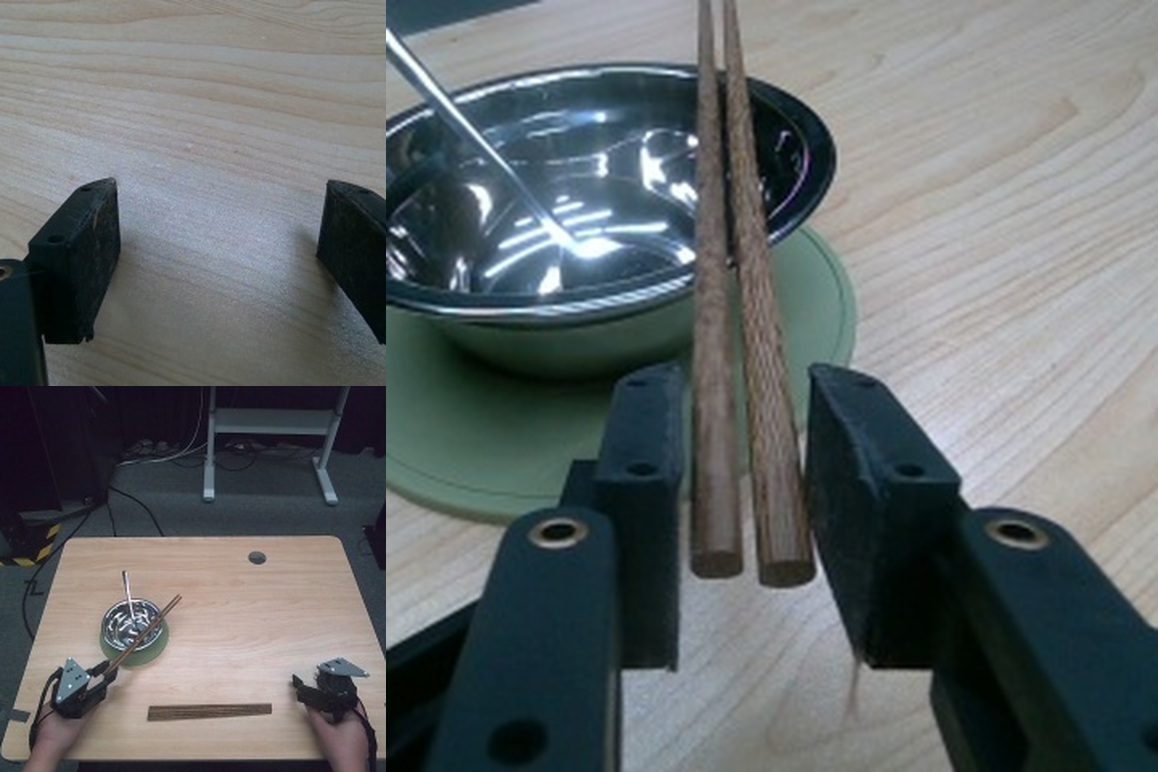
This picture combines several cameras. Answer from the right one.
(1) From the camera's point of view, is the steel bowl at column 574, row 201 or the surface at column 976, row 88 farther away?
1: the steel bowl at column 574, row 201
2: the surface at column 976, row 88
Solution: 2: the surface at column 976, row 88
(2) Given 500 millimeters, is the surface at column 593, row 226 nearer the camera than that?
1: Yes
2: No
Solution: 1: Yes
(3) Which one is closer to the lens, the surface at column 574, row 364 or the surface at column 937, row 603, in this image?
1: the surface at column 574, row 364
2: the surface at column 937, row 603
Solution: 2: the surface at column 937, row 603
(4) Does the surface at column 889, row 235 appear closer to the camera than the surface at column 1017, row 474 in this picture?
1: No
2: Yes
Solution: 1: No
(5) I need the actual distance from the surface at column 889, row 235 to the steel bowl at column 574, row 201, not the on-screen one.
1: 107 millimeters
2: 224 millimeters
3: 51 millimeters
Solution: 1: 107 millimeters
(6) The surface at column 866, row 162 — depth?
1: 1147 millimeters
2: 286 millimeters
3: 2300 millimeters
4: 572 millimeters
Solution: 2: 286 millimeters
